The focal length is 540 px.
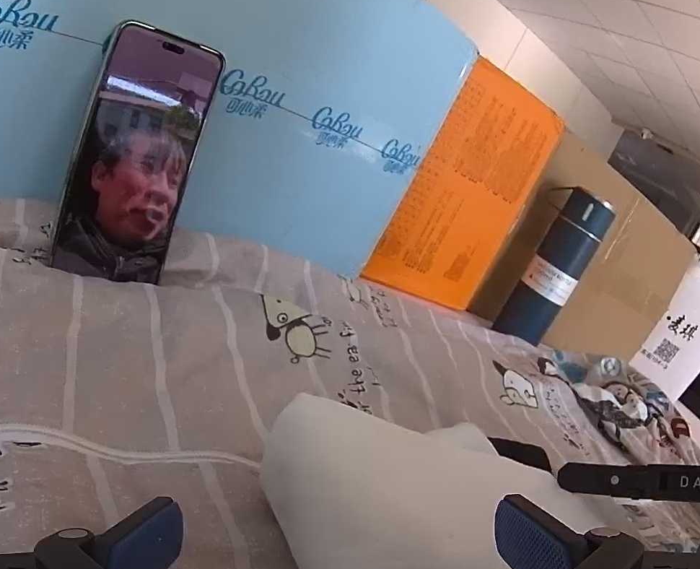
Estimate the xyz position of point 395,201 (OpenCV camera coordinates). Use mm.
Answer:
(44, -82, 528)

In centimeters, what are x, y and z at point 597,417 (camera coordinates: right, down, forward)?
(26.8, 13.5, 52.4)

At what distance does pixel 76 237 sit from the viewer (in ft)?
0.95

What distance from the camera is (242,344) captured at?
303 millimetres

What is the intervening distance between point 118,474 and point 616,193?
756 millimetres

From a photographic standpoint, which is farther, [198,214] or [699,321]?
[699,321]

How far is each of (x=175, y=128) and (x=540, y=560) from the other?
304 mm

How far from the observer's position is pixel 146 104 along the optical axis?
298 millimetres

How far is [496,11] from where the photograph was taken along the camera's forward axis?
180.01 inches

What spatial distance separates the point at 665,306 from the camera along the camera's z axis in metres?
0.85

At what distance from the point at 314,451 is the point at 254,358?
0.425 feet

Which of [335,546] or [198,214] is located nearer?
[335,546]

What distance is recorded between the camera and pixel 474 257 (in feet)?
2.20

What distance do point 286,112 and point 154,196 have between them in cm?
13.0

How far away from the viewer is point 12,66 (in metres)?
0.25

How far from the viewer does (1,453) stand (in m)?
0.15

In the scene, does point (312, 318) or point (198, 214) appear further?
point (198, 214)

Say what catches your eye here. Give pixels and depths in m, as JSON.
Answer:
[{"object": "grey striped bedsheet", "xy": [49, 380], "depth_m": 0.199}, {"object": "phone", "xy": [137, 157], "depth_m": 0.303}, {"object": "folded cream-white garment", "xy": [397, 517], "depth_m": 0.162}]
